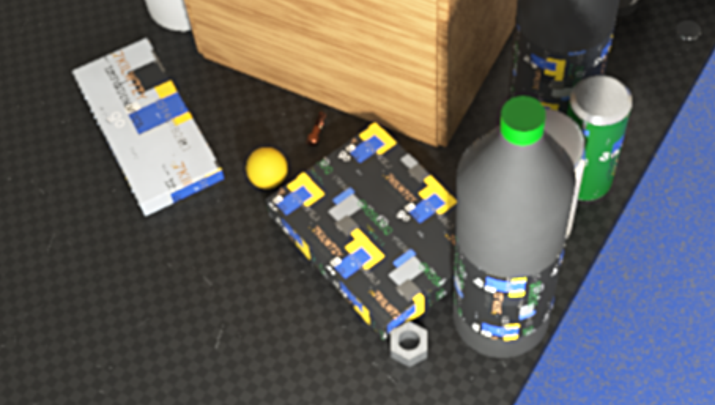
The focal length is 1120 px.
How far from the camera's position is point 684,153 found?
2.101 meters

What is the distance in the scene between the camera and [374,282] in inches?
40.35

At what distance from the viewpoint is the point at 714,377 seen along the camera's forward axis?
186.8 centimetres

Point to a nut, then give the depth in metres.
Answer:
(407,333), 1.018 metres

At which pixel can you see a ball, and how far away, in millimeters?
(266, 167), 1090 millimeters

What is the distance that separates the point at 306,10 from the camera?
1.053 meters

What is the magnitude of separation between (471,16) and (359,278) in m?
0.261

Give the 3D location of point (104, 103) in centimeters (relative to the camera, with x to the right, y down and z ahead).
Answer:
(-26.2, -10.3, 116.4)

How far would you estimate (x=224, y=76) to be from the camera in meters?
1.199

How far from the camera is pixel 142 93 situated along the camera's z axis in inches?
45.96

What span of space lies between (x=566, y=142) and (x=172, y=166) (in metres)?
0.394

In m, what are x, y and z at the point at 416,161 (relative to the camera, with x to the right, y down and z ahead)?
(0.059, -0.041, 1.127)

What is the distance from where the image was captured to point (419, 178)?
1.081 metres

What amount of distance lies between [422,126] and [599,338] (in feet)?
3.029

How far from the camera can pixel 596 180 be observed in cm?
105.7
